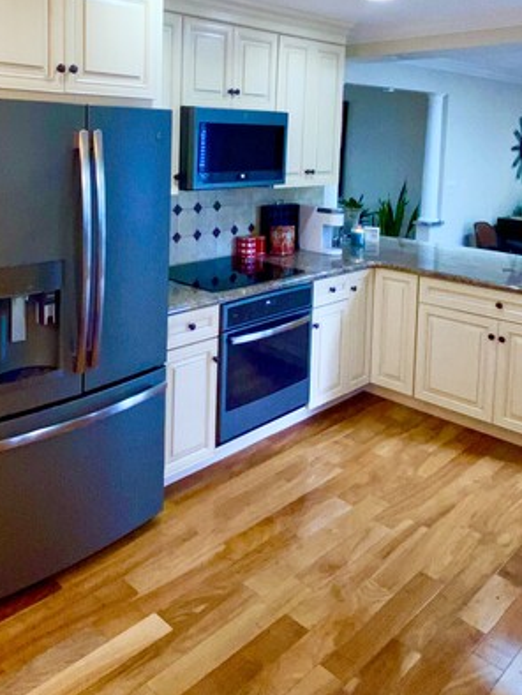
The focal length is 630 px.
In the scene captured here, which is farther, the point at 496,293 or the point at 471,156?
the point at 471,156

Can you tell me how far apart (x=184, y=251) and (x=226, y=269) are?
262 mm

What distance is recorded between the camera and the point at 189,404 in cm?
309

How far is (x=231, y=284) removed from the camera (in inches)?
128

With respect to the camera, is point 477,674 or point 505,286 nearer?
point 477,674

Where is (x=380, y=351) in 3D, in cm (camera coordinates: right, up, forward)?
(72, 3, 427)

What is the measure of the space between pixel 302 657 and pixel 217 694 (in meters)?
0.32

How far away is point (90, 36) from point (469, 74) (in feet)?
17.1

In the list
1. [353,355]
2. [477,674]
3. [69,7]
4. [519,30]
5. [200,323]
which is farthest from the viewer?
[353,355]

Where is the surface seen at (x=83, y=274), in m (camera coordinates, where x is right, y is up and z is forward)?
(-0.62, 0.26, 2.15)

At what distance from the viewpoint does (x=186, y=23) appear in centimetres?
282

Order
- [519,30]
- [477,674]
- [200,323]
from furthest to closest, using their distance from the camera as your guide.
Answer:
[519,30]
[200,323]
[477,674]

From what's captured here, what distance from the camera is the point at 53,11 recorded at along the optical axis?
1.97m

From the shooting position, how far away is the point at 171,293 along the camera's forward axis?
300 centimetres

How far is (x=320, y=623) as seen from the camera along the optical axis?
2551 mm

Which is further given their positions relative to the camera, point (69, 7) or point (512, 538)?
point (512, 538)

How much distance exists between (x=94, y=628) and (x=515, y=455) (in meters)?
2.45

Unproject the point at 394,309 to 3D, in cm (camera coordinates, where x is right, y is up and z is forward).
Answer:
(79, 28, 412)

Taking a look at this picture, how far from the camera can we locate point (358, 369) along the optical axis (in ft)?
14.0

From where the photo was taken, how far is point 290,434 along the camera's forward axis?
3.83 meters

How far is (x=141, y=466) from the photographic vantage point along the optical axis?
8.92ft

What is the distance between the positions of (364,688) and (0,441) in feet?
4.49

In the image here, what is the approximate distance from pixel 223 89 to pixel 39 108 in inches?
56.4
